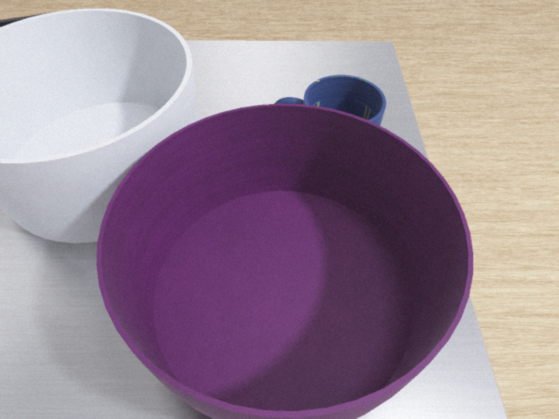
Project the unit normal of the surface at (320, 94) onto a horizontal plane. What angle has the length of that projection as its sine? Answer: approx. 89°
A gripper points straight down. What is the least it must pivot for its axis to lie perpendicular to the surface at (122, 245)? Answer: approx. 87°
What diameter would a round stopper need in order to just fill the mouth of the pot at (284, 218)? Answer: approx. 22.7 cm
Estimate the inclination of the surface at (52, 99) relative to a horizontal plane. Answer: approx. 86°
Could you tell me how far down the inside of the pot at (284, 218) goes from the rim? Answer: approx. 9.6 cm
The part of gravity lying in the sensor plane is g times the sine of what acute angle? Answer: approx. 38°
